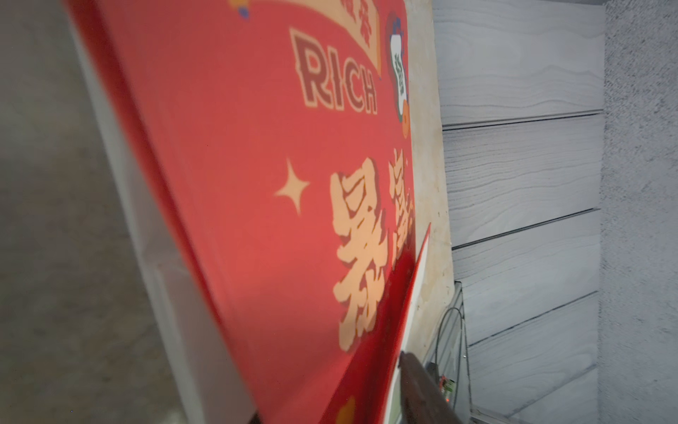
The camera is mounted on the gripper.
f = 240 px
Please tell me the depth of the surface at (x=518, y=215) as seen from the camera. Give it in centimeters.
about 40.4 cm
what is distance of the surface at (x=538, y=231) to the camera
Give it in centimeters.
about 40.0 cm
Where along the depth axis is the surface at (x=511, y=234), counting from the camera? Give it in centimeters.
about 41.7 cm
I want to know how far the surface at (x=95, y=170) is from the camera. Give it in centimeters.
about 6.7 cm
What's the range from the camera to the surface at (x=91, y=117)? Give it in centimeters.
about 6.5 cm
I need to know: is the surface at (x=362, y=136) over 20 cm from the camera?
nope
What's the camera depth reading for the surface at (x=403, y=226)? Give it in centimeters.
about 18.3 cm
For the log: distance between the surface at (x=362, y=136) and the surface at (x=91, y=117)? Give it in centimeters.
about 8.9 cm
